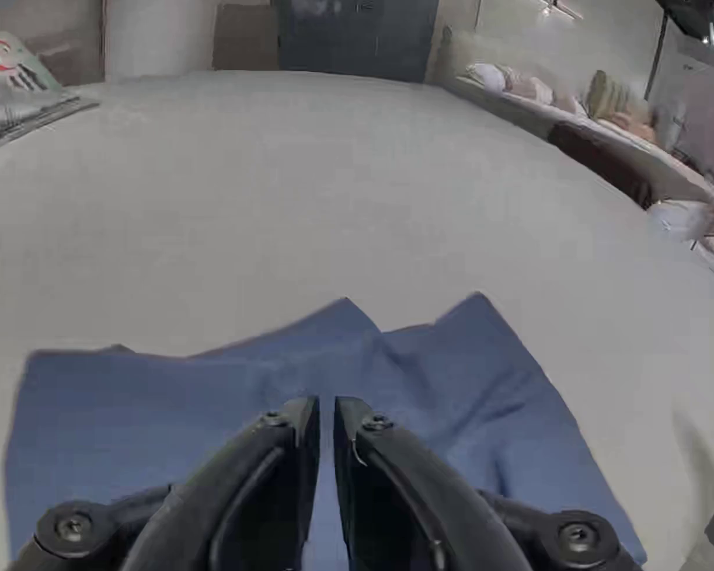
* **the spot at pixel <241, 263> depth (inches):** 8.8
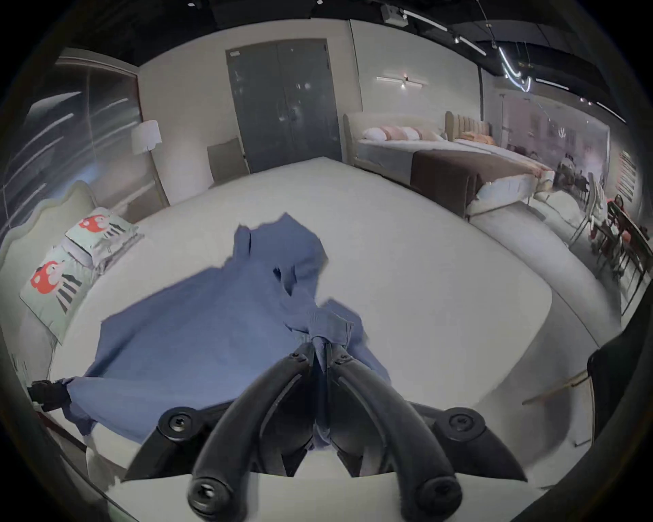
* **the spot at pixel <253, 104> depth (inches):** 75.4
